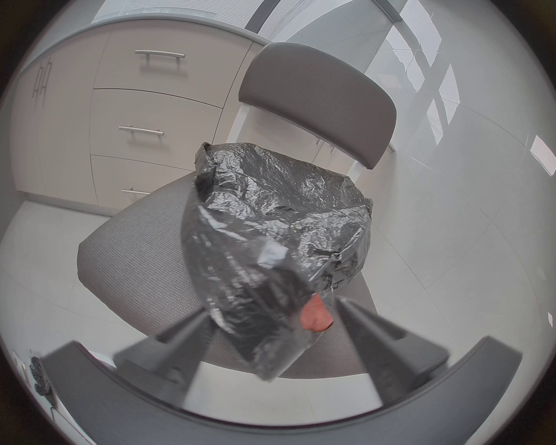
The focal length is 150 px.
- the spot at (321, 355) z distance from camera: 9.9cm.
- closer: the spot at (321, 151) or the spot at (162, 279): The spot at (162, 279).
- the spot at (160, 162) z-depth: 39.4cm.
- the spot at (367, 149) distance from lens: 31.7cm.
- point-to-point distance the spot at (351, 140)–the spot at (321, 151): 24.8cm.
